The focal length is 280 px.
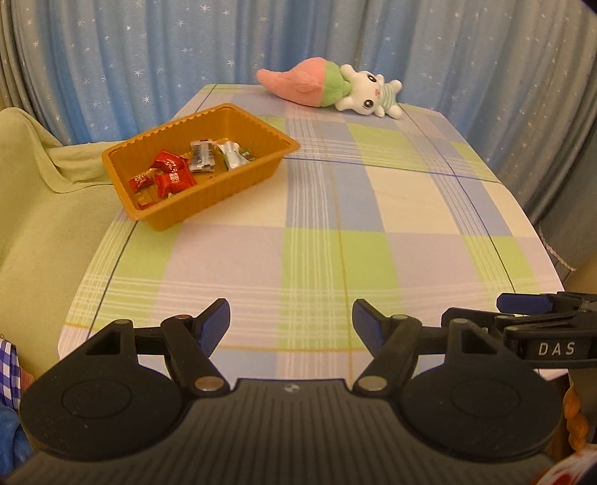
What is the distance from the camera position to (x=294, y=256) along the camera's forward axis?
0.355m

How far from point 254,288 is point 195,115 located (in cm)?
34.9

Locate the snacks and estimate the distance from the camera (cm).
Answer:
[187,166], 44.5 cm

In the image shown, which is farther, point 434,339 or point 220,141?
point 220,141

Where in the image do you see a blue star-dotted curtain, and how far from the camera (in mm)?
[149,56], 707 mm

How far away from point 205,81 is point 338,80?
48.2cm

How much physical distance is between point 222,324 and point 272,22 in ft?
2.924

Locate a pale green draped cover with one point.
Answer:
(41, 209)

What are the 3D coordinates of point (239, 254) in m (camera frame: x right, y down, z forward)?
(-0.066, 0.023, 0.349)

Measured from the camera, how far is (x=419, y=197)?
0.461 m

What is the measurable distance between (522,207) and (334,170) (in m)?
1.306

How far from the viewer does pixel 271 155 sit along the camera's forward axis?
0.393 m

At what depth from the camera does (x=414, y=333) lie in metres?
0.083

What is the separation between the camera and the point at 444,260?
369 millimetres

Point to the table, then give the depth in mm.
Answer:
(336, 231), 390 mm

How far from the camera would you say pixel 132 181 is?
40.5 cm

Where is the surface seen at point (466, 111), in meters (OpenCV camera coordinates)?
(0.703, -0.504, 0.877)

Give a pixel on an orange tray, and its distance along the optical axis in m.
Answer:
[231, 190], 0.408 m

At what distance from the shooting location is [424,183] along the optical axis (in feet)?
1.620

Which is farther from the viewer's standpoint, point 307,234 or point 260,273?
point 307,234

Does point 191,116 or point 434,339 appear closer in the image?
point 434,339

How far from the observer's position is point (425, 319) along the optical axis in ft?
0.994
